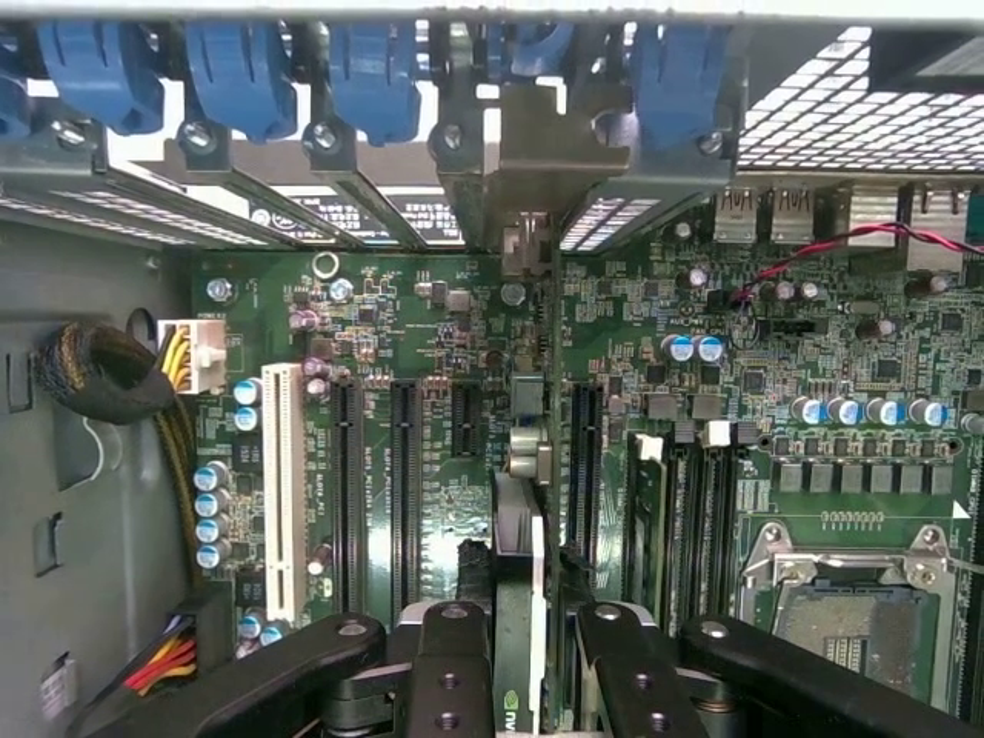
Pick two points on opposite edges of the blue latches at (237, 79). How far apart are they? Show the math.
Physical size ≈ 1.3 cm
Endpoints: (195, 89), (287, 69)
Size in pixels = √((287 - 195)² + (89 - 69)²) = 94 px
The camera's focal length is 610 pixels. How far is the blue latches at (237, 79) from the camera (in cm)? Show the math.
Distance = focal length · physical size / size in pixels = 610 · 1.3 / 94 = 8.4 cm
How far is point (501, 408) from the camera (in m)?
0.209
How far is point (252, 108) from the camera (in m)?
0.085
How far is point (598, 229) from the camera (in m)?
0.149
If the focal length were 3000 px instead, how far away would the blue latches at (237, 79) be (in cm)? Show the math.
Distance = focal length · physical size / size in pixels = 3000 · 1.3 / 94 = 41.5 cm
